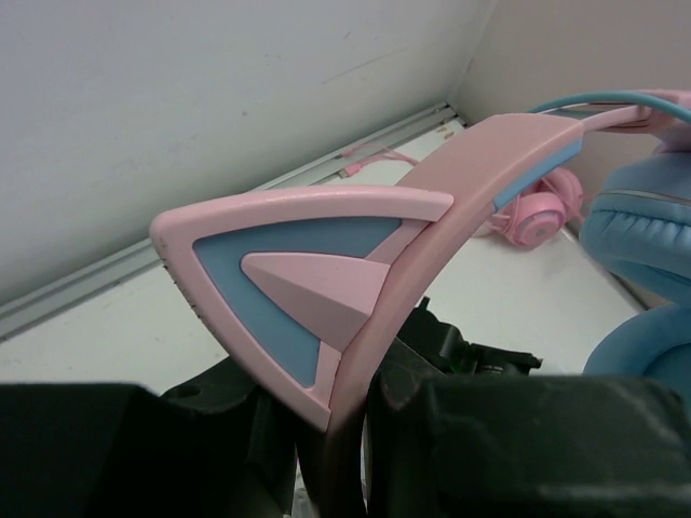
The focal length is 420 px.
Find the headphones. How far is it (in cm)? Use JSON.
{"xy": [541, 210], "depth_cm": 67.4}
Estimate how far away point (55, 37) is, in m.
0.369
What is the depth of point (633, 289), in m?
0.760
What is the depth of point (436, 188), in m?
0.084
